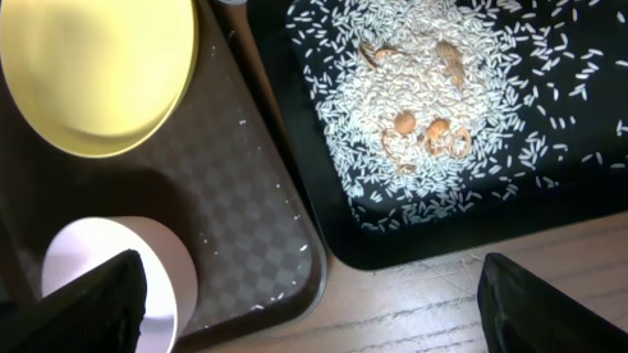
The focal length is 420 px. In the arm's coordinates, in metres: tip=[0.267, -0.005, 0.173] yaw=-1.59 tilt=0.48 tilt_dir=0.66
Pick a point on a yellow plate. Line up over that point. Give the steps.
Yellow plate: at (99, 28)
Going straight down, the gripper lands at: (395, 174)
Offset right in the image ≈ -0.234 m
Offset up in the image ≈ 0.105 m
Image right, in the arm's axes = (cos(yaw), sin(yaw)) = (cos(-1.59), sin(-1.59)) = (-0.019, -1.000)
Image up, in the arm's axes = (-sin(yaw), cos(yaw)) = (1.000, -0.019)
Move = offset right × image right + offset up × image up = -0.234 × (-0.019, -1.000) + 0.105 × (1.000, -0.019) = (0.109, 0.232) m
Goal = tip + move = (0.267, -0.005) + (0.109, 0.232) = (0.376, 0.227) m
Distance to move = √(0.109² + 0.232²) = 0.256 m
Lined up before the move (within 0.02 m)? 0.256 ≥ 0.02, so no
